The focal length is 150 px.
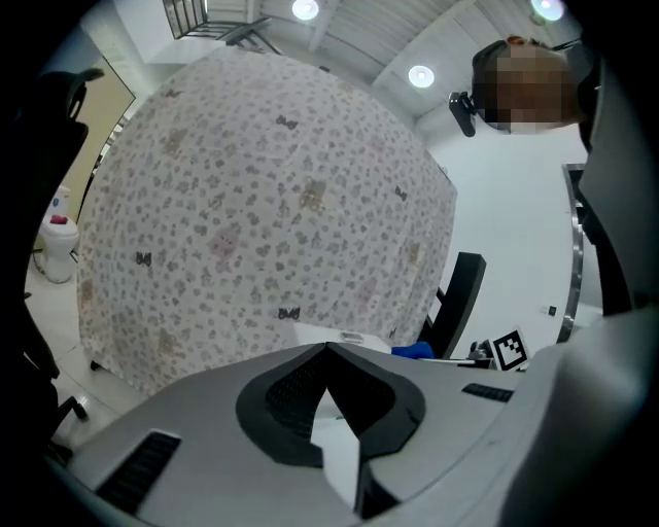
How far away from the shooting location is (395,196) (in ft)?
2.249

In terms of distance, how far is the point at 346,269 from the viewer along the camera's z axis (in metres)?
0.623

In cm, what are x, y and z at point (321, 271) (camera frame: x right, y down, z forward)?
(-3.2, 3.9, 58.2)

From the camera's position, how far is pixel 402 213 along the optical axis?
0.712 m

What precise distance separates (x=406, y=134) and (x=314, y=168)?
62.0 cm

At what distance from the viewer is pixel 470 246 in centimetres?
162.0

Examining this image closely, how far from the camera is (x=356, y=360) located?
0.077m

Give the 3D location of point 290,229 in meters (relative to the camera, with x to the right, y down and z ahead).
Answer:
(-0.136, -0.110, 0.522)

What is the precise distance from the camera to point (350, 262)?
627 mm

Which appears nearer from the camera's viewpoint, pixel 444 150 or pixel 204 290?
pixel 204 290

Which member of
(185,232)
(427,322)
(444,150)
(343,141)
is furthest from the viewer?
(444,150)

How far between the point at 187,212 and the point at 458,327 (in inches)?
53.68

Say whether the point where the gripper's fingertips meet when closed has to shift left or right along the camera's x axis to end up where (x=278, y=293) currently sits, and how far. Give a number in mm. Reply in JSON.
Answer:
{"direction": "left", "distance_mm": 193}

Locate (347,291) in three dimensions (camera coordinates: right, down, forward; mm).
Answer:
(72, 130, 639)

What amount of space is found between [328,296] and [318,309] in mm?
64

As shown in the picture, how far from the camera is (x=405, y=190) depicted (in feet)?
2.320

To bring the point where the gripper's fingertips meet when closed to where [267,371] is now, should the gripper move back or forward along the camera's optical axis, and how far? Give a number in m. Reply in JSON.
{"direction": "back", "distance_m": 0.047}

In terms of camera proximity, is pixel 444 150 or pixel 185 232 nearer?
pixel 185 232

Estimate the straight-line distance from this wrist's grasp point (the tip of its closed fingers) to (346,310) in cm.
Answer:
56.7

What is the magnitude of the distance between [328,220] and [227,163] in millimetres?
420

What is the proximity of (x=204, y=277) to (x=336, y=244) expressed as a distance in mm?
488

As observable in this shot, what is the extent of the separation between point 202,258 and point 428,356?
66.1 centimetres

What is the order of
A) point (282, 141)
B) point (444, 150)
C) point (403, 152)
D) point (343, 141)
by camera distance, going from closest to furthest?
1. point (282, 141)
2. point (343, 141)
3. point (403, 152)
4. point (444, 150)

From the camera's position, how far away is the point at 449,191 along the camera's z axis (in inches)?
34.79

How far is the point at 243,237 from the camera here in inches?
18.64

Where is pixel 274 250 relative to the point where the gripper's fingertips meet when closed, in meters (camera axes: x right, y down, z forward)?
(-0.198, -0.088, 0.402)

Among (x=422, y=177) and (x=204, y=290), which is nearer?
(x=204, y=290)
